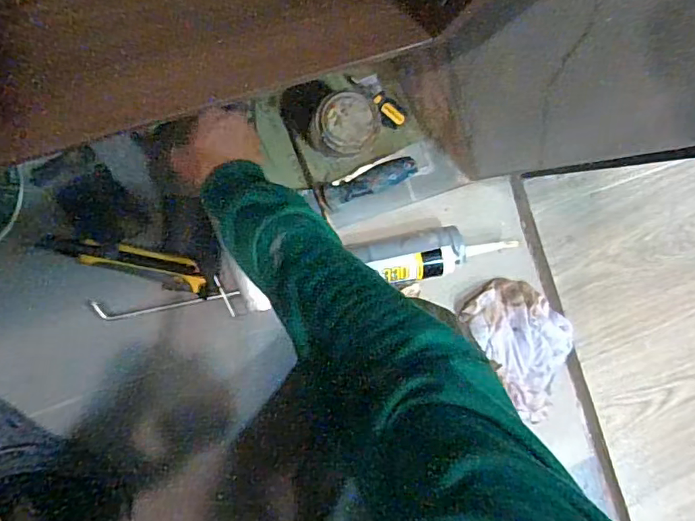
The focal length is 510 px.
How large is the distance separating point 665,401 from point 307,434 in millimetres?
531

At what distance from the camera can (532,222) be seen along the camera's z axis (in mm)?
673

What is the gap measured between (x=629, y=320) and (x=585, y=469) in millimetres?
214

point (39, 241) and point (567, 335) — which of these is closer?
point (39, 241)

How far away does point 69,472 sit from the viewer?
1.958 feet

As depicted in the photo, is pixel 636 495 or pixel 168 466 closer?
pixel 168 466

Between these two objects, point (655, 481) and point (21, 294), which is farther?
point (655, 481)

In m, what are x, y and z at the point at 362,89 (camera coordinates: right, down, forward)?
(0.019, -0.220, 0.632)

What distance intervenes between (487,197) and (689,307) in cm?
34.4

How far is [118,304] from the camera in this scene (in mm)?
610

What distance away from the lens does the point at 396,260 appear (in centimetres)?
61.6

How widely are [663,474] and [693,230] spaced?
0.338 m

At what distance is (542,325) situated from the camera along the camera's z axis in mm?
687

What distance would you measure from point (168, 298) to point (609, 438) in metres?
0.607

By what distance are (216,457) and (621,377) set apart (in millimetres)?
547

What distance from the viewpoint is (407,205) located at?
26.01 inches

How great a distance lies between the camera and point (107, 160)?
0.592 metres

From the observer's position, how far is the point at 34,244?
586 mm

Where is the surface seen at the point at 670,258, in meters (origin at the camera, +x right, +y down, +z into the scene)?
(0.451, -0.007, 0.726)

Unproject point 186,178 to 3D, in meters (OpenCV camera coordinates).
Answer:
(-0.193, -0.100, 0.602)

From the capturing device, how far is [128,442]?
621 mm
